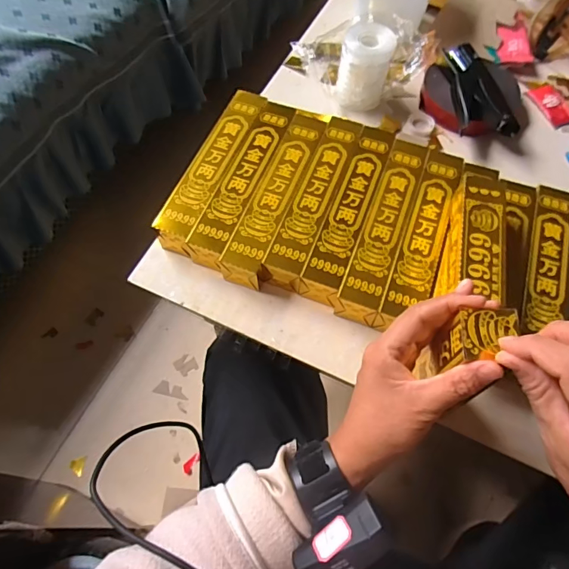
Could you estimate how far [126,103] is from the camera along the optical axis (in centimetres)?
96.9

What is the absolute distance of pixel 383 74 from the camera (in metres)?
0.57

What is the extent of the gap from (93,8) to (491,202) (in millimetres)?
864

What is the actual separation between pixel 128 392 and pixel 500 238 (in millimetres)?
819

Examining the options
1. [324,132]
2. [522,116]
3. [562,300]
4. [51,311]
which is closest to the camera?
[562,300]

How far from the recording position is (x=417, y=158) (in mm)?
514

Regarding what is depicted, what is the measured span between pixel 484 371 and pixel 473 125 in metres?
0.40

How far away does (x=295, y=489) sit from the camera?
317 millimetres

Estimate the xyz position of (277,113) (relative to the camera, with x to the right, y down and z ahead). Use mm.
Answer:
(-9, -216, 543)

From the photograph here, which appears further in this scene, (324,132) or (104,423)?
(104,423)

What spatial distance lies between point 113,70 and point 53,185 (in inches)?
10.78

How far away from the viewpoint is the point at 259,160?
0.51m

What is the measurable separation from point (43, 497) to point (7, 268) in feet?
1.50

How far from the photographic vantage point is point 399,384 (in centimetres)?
31.4

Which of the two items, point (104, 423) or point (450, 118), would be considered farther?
point (104, 423)

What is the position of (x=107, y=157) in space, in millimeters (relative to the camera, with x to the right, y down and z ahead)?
(-418, -298, 1012)

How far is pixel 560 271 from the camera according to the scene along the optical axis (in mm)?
448

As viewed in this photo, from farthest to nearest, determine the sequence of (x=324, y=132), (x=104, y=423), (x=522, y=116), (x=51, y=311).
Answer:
(x=51, y=311) > (x=104, y=423) > (x=522, y=116) > (x=324, y=132)

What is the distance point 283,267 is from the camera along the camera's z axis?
450 millimetres

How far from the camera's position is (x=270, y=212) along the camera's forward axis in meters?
0.48

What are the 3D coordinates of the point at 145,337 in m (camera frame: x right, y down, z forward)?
(-0.323, 0.125, 1.002)

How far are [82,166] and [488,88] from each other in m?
0.81

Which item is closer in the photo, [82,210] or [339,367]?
[339,367]
